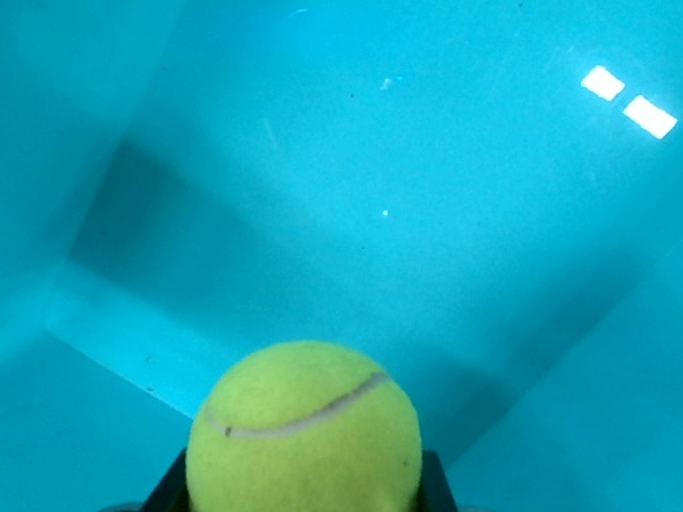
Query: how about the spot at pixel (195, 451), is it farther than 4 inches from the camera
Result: Yep
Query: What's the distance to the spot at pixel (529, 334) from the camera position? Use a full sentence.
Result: The estimated depth of the spot at pixel (529, 334) from the camera is 9.6 inches.
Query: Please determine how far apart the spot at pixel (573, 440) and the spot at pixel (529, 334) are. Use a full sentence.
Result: The 3D distance between the spot at pixel (573, 440) and the spot at pixel (529, 334) comes to 2.1 inches.
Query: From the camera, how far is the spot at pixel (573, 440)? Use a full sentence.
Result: In this image, the depth of the spot at pixel (573, 440) is roughly 8.2 inches.
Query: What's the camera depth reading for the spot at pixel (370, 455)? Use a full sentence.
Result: Measured from the camera, the spot at pixel (370, 455) is 5.0 inches away.
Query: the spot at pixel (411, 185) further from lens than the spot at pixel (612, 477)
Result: Yep
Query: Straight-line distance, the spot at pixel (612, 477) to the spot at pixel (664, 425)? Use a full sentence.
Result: The vector from the spot at pixel (612, 477) to the spot at pixel (664, 425) has a length of 1.0 inches.
